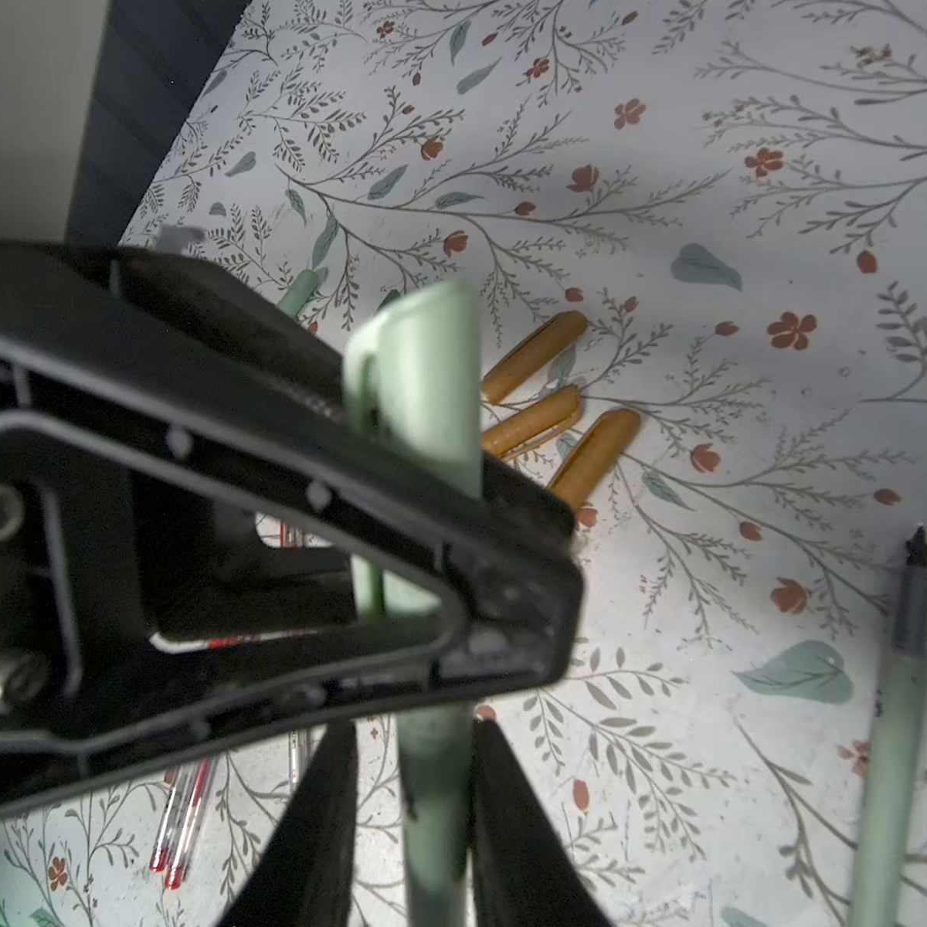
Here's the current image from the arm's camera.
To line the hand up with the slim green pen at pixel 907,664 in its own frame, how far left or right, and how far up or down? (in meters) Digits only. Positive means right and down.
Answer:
(0.154, 0.041)
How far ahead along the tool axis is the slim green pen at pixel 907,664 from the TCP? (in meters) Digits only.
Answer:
0.058
